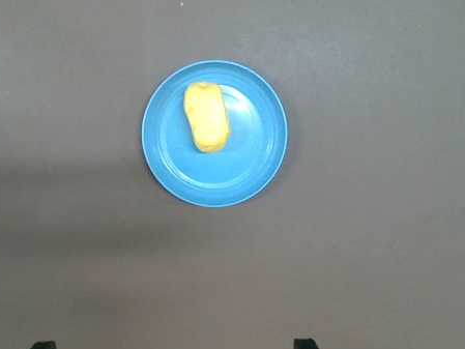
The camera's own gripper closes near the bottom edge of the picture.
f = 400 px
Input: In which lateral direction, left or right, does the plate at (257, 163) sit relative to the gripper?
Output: Confirmed: right.
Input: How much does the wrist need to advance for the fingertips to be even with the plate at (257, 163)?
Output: The plate at (257, 163): 40.9 cm.
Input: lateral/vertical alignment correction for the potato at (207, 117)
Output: I'd say 2.1 cm to the right and 12.4 cm up.
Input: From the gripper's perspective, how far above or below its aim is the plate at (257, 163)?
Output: You need 6.5 cm up.
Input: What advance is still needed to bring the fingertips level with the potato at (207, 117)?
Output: Approximately 36.0 cm.
